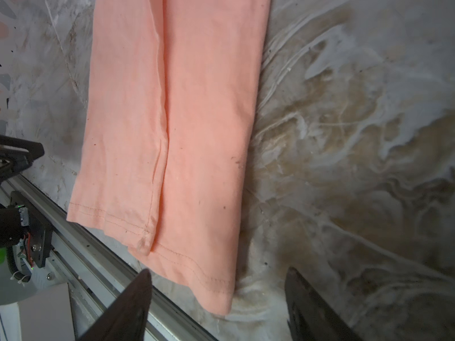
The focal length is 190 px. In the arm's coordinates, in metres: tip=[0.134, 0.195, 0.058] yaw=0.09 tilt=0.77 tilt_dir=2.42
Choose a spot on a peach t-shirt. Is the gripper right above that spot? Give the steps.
Peach t-shirt: at (174, 118)
Where the gripper would land: (252, 251)
Gap right in the picture ≈ -0.063 m
Gap up in the picture ≈ 0.094 m
Picture right, in the arm's axes = (cos(yaw), sin(yaw)) = (cos(0.09), sin(0.09)) = (0.996, 0.090)
Picture up, in the arm's axes = (-sin(yaw), cos(yaw)) = (-0.090, 0.996)
Move = gap right · picture right + gap up · picture up = -0.063 · (0.996, 0.090) + 0.094 · (-0.090, 0.996) = (-0.071, 0.088) m
New position = tip + move = (0.134, 0.195) + (-0.071, 0.088) = (0.063, 0.283) m
Distance to move = √((-0.071)² + 0.088²) = 0.113 m
Lined up (within 0.02 m)? 0.113 ≥ 0.02, so no
